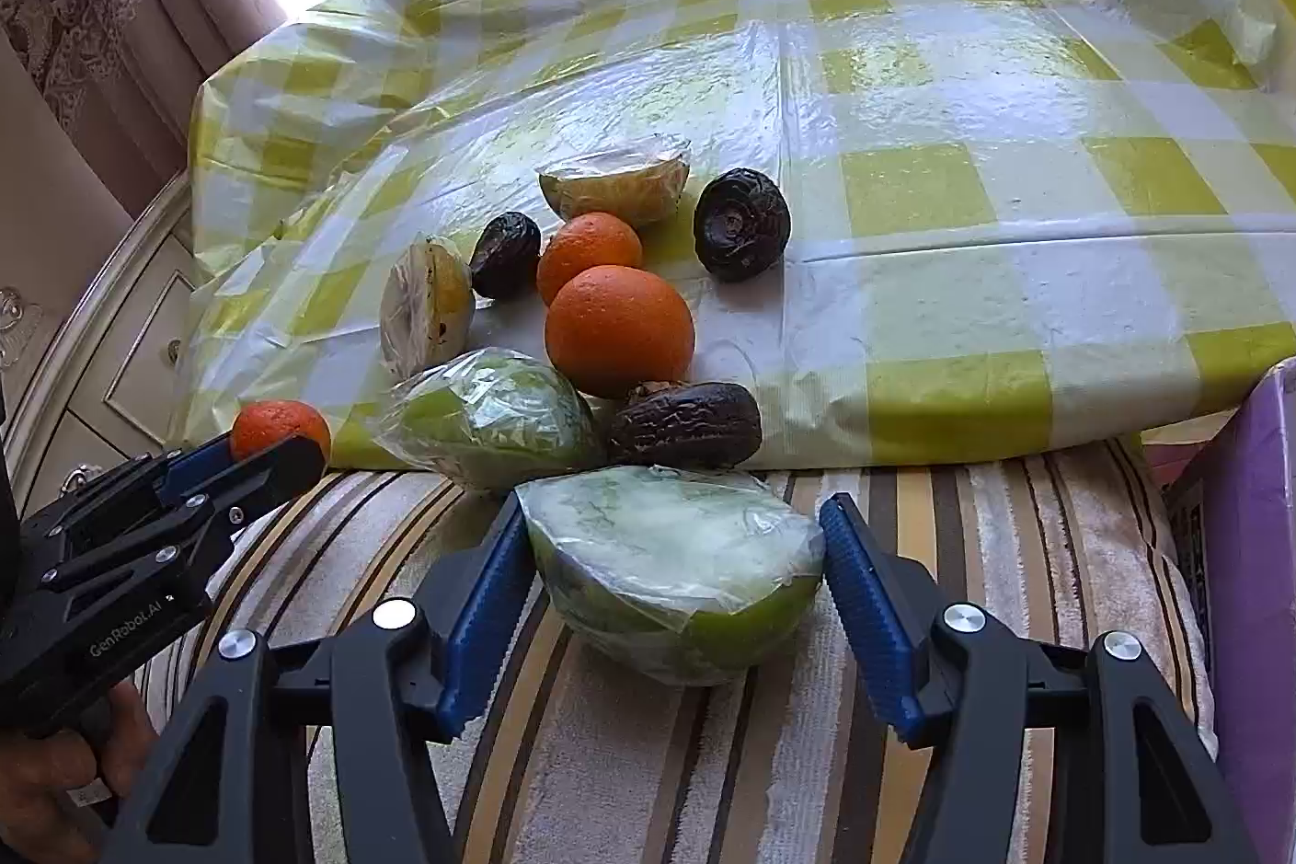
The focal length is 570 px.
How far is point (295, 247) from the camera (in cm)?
37.7
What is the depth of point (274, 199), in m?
0.440
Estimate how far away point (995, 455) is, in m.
0.149
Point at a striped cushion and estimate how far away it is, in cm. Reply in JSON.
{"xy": [616, 811], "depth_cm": 9.0}
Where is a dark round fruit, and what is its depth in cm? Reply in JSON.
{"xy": [744, 225], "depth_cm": 18.9}
